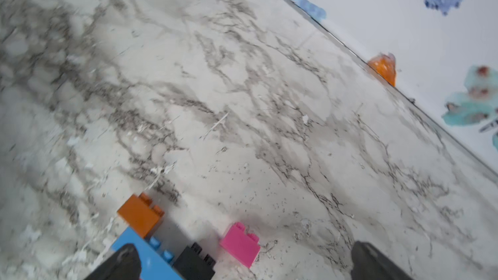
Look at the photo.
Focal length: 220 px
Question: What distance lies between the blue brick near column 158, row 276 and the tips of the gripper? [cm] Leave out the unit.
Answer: 11.8

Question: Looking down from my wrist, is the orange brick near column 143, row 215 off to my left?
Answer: yes

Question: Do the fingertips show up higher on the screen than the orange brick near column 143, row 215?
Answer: no

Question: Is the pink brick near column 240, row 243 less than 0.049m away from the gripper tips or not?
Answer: no

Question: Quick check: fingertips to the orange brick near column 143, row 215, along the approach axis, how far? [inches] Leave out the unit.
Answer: 3.0

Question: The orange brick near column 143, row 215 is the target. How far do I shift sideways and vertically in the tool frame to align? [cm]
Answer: left 8.4 / down 5.7

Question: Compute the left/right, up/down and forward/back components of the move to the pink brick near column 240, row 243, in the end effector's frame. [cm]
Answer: left 0.2 / down 8.4 / forward 7.3

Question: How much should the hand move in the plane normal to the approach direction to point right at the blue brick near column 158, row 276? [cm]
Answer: left 6.6 / down 8.6

